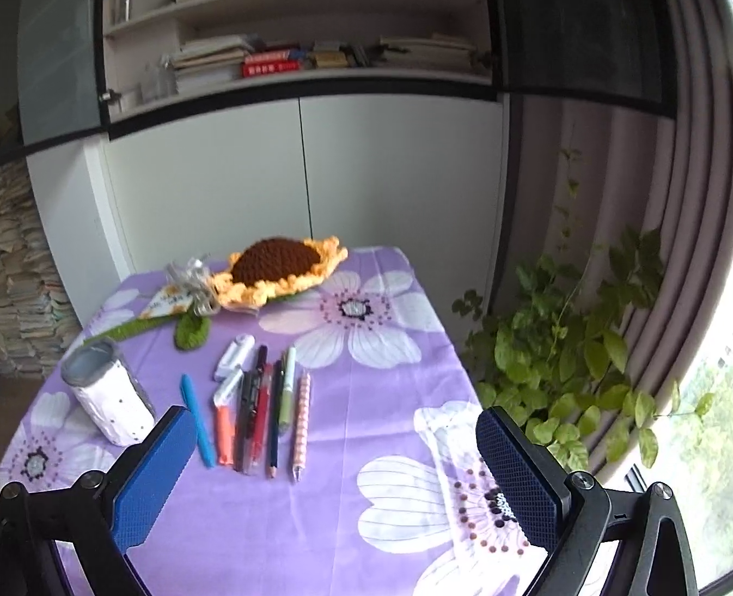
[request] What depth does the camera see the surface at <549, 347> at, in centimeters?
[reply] Around 55.0 centimeters.
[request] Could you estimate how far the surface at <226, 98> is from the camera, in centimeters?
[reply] I'd say 63.6 centimeters.
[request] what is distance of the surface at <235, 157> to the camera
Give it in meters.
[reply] Maybe 0.696 meters.
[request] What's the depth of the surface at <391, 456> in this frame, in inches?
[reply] Estimated at 10.7 inches.
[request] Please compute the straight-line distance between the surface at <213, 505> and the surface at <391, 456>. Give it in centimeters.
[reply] About 16.2 centimeters apart.
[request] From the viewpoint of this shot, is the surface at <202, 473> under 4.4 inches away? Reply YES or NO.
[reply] NO
